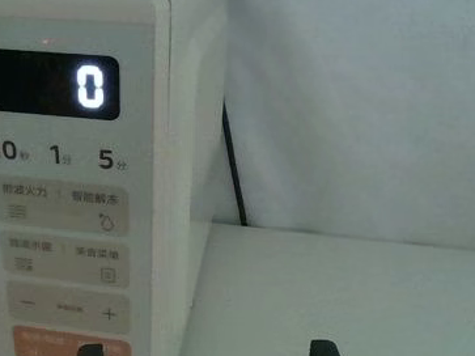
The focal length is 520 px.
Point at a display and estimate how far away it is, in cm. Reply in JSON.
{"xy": [41, 83], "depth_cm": 19.0}
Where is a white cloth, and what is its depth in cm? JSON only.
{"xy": [412, 92], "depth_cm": 44.6}
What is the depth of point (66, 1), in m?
0.177
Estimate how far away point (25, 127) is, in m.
0.199
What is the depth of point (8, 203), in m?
0.215
